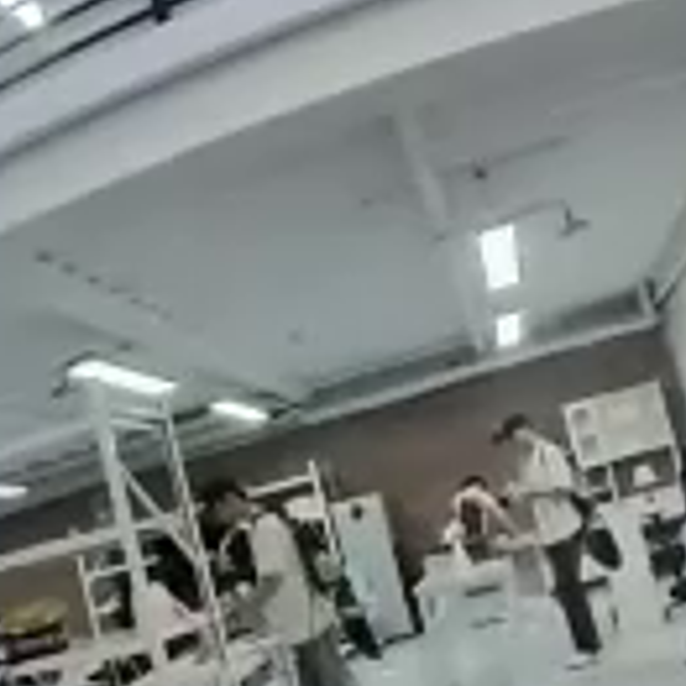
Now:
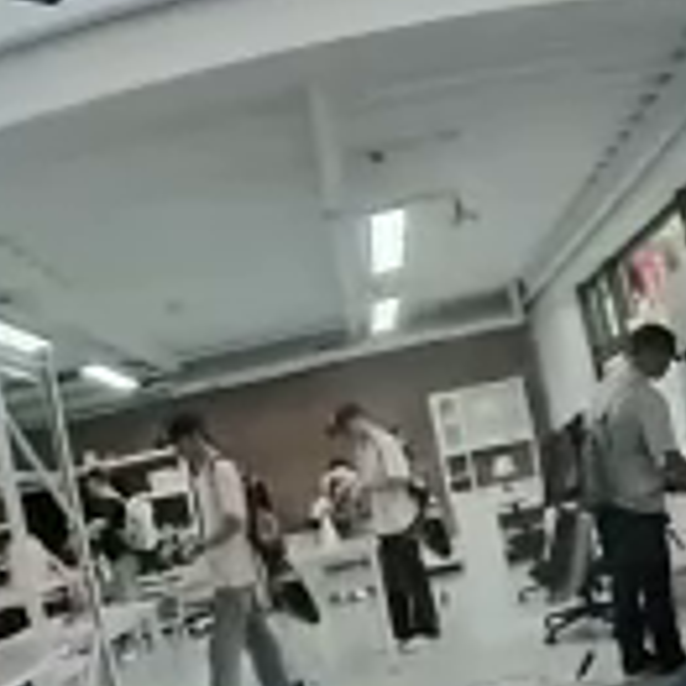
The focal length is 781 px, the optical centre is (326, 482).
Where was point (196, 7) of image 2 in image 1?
[277, 48]
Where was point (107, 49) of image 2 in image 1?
[195, 99]
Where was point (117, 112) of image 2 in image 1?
[207, 163]
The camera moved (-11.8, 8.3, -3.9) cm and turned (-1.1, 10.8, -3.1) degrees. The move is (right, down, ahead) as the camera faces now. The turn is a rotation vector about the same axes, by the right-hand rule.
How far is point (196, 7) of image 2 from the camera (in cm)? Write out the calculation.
Match in image 1: (277, 48)
Lens distortion: too large to triangulate
Depth by eye ≈ 244.7 cm
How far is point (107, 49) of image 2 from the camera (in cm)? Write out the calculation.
Match in image 1: (195, 99)
Lens distortion: too large to triangulate
Depth by eye ≈ 246.8 cm
